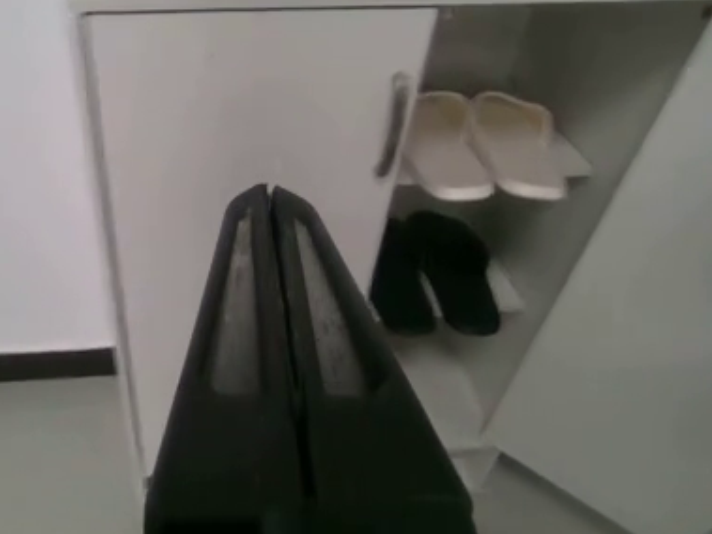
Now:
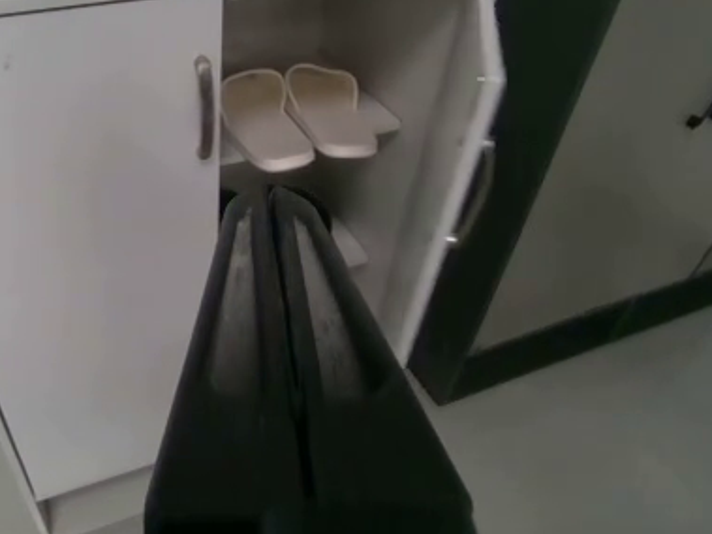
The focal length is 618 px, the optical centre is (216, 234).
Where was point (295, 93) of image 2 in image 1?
[480, 121]
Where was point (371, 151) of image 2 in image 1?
[557, 194]
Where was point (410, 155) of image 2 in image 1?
[593, 203]
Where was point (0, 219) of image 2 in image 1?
[173, 204]
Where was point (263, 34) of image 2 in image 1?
[454, 57]
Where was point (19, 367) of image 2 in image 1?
[158, 347]
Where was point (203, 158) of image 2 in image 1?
[380, 176]
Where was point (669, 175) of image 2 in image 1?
out of view
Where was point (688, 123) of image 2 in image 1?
out of view
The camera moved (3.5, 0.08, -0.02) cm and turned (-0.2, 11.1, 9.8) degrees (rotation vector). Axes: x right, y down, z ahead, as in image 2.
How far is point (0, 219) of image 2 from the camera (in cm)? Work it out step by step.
Match in image 1: (173, 204)
Lens distortion: small
Corrected for the turn = (173, 204) rotated by (0.2, -11.1, -9.8) degrees = (45, 219)
Parallax in x = 45 - 0 = 45 px
Pixels from centre = 45 - 216 = -171 px
Depth = (focal length × move right - pixels from centre × move ahead) / parallax = (618 × 3.5 - (-171) × (-0.02)) / 45 = (2163 - 3.42) / 45 = 2159.58 / 45 = 48.0 cm
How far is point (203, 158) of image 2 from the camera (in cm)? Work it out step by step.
Match in image 1: (380, 176)
Lens distortion: small
Corrected for the turn = (380, 176) rotated by (0.2, -11.1, -9.8) degrees = (245, 159)
Parallax in x = 245 - 203 = 42 px
Pixels from centre = 245 - 216 = 29 px
Depth = (focal length × move right - pixels from centre × move ahead) / parallax = (618 × 3.5 - 29 × (-0.02)) / 42 = (2163 - (-0.58)) / 42 = 2163.58 / 42 = 51.5 cm
